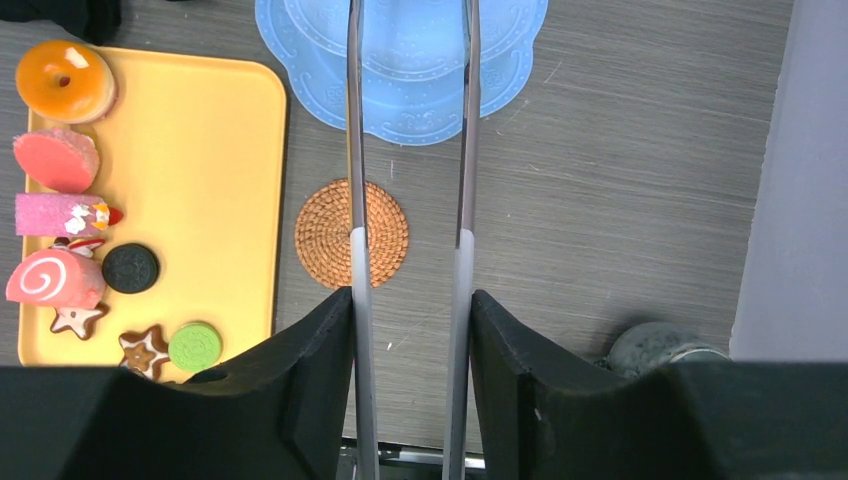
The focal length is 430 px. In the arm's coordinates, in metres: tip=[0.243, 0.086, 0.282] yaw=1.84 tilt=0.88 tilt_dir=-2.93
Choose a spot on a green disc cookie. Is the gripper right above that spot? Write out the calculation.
Green disc cookie: pixel (195, 340)
Spot straight below the gripper: (396, 266)
Gap right in the image ≈ -0.185 m
Gap up in the image ≈ -0.068 m
Image right, in the arm's axes = (cos(yaw), sin(yaw)) = (cos(1.84), sin(1.84)) = (-0.266, 0.964)
Image up, in the arm's axes = (-sin(yaw), cos(yaw)) = (-0.964, -0.266)
Move = gap right * image right + gap up * image up = -0.185 * (-0.266, 0.964) + (-0.068) * (-0.964, -0.266) = (0.115, -0.160) m
Target = tip + move = (0.243, 0.086) + (0.115, -0.160) = (0.358, -0.074) m
Distance to move = sqrt(0.115^2 + (-0.160)^2) = 0.197 m
Lined up (within 0.02 m)? 0.197 >= 0.02, so no
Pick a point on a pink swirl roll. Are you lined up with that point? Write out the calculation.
Pink swirl roll: pixel (57, 277)
Spot straight below the gripper: (396, 266)
Gap right in the image ≈ -0.283 m
Gap up in the image ≈ -0.008 m
Image right, in the arm's axes = (cos(yaw), sin(yaw)) = (cos(1.84), sin(1.84)) = (-0.266, 0.964)
Image up, in the arm's axes = (-sin(yaw), cos(yaw)) = (-0.964, -0.266)
Move = gap right * image right + gap up * image up = -0.283 * (-0.266, 0.964) + (-0.008) * (-0.964, -0.266) = (0.083, -0.271) m
Target = tip + move = (0.243, 0.086) + (0.083, -0.271) = (0.326, -0.185) m
Distance to move = sqrt(0.083^2 + (-0.271)^2) = 0.283 m
Lined up (within 0.02 m)? 0.283 >= 0.02, so no
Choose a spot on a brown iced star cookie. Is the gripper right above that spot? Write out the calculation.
Brown iced star cookie: pixel (145, 345)
Spot straight below the gripper: (396, 266)
Gap right in the image ≈ -0.228 m
Gap up in the image ≈ -0.072 m
Image right, in the arm's axes = (cos(yaw), sin(yaw)) = (cos(1.84), sin(1.84)) = (-0.266, 0.964)
Image up, in the arm's axes = (-sin(yaw), cos(yaw)) = (-0.964, -0.266)
Move = gap right * image right + gap up * image up = -0.228 * (-0.266, 0.964) + (-0.072) * (-0.964, -0.266) = (0.130, -0.201) m
Target = tip + move = (0.243, 0.086) + (0.130, -0.201) = (0.373, -0.115) m
Distance to move = sqrt(0.130^2 + (-0.201)^2) = 0.239 m
Lined up (within 0.02 m)? 0.239 >= 0.02, so no
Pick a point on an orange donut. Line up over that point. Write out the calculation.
Orange donut: pixel (66, 84)
Spot straight below the gripper: (396, 266)
Gap right in the image ≈ -0.281 m
Gap up in the image ≈ 0.156 m
Image right, in the arm's axes = (cos(yaw), sin(yaw)) = (cos(1.84), sin(1.84)) = (-0.266, 0.964)
Image up, in the arm's axes = (-sin(yaw), cos(yaw)) = (-0.964, -0.266)
Move = gap right * image right + gap up * image up = -0.281 * (-0.266, 0.964) + 0.156 * (-0.964, -0.266) = (-0.076, -0.312) m
Target = tip + move = (0.243, 0.086) + (-0.076, -0.312) = (0.167, -0.226) m
Distance to move = sqrt((-0.076)^2 + (-0.312)^2) = 0.321 m
Lined up before the move (within 0.02 m)? 0.321 >= 0.02, so no
